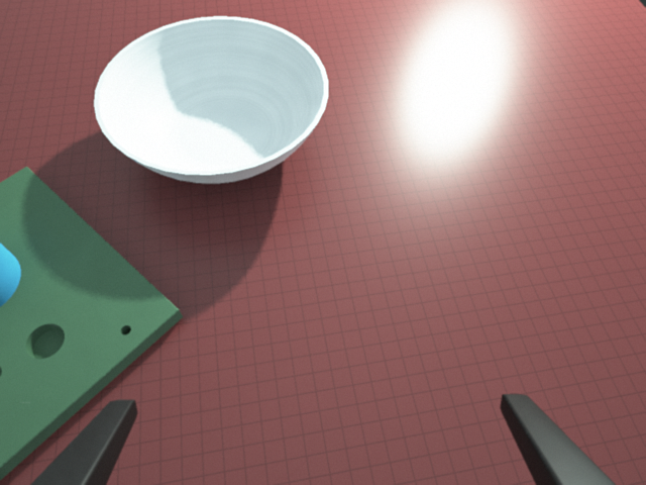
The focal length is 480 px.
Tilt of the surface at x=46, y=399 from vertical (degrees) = 90
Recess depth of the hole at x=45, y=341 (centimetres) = 0.9
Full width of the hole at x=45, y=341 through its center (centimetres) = 2.1
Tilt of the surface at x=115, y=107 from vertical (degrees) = 29
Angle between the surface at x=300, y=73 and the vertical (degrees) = 30
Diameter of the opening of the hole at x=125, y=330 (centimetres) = 0.6
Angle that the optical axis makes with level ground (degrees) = 58
